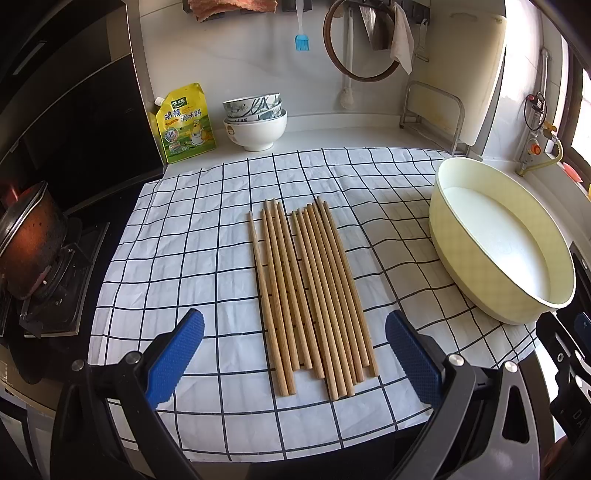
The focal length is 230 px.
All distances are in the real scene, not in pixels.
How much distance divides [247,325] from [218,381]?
63 millimetres

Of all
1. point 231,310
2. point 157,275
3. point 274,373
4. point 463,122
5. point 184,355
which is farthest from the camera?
point 463,122

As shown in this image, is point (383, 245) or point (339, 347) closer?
point (339, 347)

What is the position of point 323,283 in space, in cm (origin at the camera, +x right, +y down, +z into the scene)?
(3.0, 3.7, 23.2)

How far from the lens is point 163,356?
0.222 ft

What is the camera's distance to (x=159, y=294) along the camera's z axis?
0.746 feet

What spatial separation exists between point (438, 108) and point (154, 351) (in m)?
0.661

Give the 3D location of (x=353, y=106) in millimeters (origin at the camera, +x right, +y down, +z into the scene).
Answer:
(154, -372, 500)

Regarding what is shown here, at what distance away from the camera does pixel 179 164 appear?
0.443m

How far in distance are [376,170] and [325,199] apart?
0.142 metres

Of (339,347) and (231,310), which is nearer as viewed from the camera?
(339,347)

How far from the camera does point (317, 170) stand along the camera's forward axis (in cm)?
37.7

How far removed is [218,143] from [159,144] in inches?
5.74

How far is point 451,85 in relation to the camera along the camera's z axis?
0.334 meters

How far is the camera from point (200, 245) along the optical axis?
10.87 inches

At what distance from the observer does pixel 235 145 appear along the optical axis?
0.480 meters

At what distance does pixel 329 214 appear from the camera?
11.84 inches

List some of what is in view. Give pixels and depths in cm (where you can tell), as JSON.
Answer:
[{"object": "white ceramic bowl", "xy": [255, 120], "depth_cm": 37.1}, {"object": "blue silicone brush", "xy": [302, 37]}, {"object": "yellow spouted seasoning pouch", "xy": [184, 123], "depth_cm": 41.6}]
